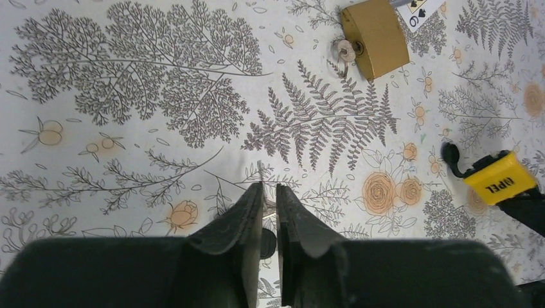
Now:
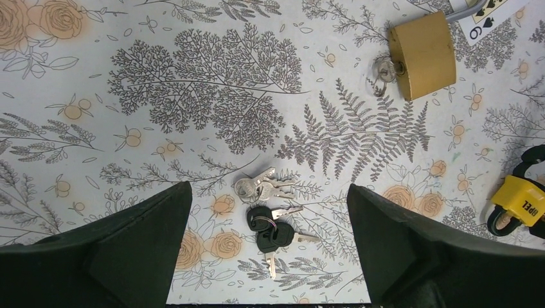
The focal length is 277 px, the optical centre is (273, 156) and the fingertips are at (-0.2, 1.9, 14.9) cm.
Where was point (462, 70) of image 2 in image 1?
[410, 54]
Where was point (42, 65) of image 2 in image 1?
out of view
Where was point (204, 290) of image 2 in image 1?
out of view
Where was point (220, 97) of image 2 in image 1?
[169, 79]
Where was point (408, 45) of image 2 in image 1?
[362, 23]
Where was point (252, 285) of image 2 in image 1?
out of view
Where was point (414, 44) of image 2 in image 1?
[368, 23]
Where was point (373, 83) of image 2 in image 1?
[334, 65]
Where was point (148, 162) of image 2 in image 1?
[74, 165]
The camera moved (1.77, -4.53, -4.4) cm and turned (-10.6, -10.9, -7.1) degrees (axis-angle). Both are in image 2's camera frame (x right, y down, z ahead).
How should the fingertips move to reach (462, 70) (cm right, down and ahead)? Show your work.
Match in image 1: (410, 54)
Lens distortion: small
With the camera's turn undone = (410, 54) rotated by (10.6, 10.9, 7.1) degrees = (520, -2)
Disparity in y = -2 - 70 = -72 px
Pixels from centre = -2 - 156 = -158 px
Depth = (focal length * move down - pixels from centre * move ahead) / disparity = (277 * (-4.53) - (-158) * (-4.4)) / (-72) = (-1254.81 - 695.2) / (-72) = -1950.01 / (-72) = 27.1 cm
Right of the camera: about 18.7 cm
Down from the camera: about -8.6 cm
From the fingertips = (right, down, depth) - fingertips = (18.7, -8.6, 27.1) - (-0.2, 1.9, 14.9) = (18.9, -10.5, 12.2) cm
Would closing now pinch that exact spot? no
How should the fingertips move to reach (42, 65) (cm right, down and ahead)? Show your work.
Match in image 1: out of view, so can't triangulate
Estimated depth: about 20.3 cm
Right of the camera: about -17.2 cm
Down from the camera: about -6.8 cm
From the fingertips = (right, down, depth) - fingertips = (-17.2, -6.8, 20.3) - (-0.2, 1.9, 14.9) = (-17.0, -8.7, 5.4) cm
Would closing now pinch that exact spot? no
